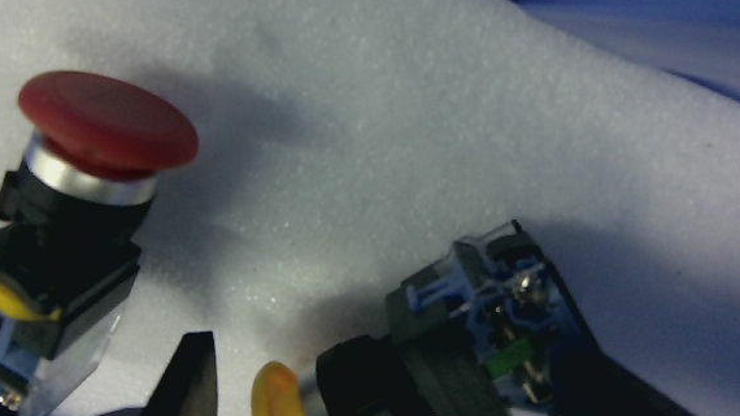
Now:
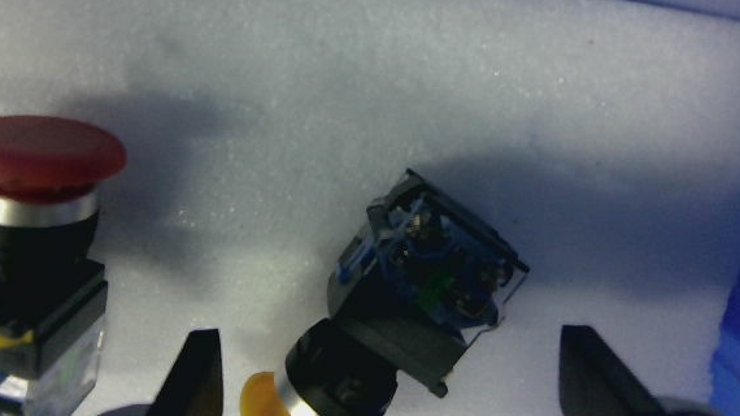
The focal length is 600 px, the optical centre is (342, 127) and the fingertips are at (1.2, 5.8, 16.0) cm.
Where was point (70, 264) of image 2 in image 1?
[113, 245]
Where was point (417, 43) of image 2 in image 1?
[526, 101]
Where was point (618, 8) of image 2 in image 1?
out of view
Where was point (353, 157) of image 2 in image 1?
[427, 203]
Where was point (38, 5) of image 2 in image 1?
out of view
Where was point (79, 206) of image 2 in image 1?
[138, 189]
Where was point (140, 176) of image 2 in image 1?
[202, 166]
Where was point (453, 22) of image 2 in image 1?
[570, 89]
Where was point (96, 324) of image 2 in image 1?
[117, 308]
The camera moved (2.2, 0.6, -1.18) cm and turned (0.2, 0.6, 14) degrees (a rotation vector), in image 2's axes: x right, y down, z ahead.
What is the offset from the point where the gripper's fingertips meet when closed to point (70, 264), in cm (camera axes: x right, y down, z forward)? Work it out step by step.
In image 1: (113, 245)
Lens distortion: small
Corrected for the turn = (113, 245) rotated by (-0.2, -0.6, -14) degrees = (141, 301)
Parallax in x = 141 - 70 = 71 px
Pixels from centre = 141 - 342 = -201 px
Depth = (focal length * move right - pixels from centre * move ahead) / parallax = (600 * 2.2 - (-201) * (-1.18)) / 71 = (1320 - 237.18) / 71 = 1082.82 / 71 = 15.3 cm
Right of the camera = (x - centre x) * depth / focal length = (70 - 342) * 15.3 / 600 = -6.9 cm
Down from the camera = (y - centre y) * depth / focal length = (264 - 127) * 15.3 / 600 = 3.5 cm
Offset = (right, down, depth) - fingertips = (-6.9, 3.5, 15.3) - (1.2, 5.8, 16.0) = (-8.1, -2.3, -0.7) cm
Would the fingertips close on that exact spot? no
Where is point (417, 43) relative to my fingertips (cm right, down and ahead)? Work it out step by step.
In image 1: (526, 101)
Lens distortion: small
Corrected for the turn = (526, 101) rotated by (-0.2, -0.6, -14) degrees = (508, 60)
Parallax in x = 508 - 417 = 91 px
Pixels from centre = 508 - 342 = 166 px
Depth = (focal length * move right - pixels from centre * move ahead) / parallax = (600 * 2.2 - 166 * (-1.18)) / 91 = (1320 - (-195.88)) / 91 = 1515.88 / 91 = 16.7 cm
Right of the camera = (x - centre x) * depth / focal length = (417 - 342) * 16.7 / 600 = 2.1 cm
Down from the camera = (y - centre y) * depth / focal length = (43 - 127) * 16.7 / 600 = -2.3 cm
Offset = (right, down, depth) - fingertips = (2.1, -2.3, 16.7) - (1.2, 5.8, 16.0) = (0.9, -8.1, 0.7) cm
Would the fingertips close on that exact spot? no
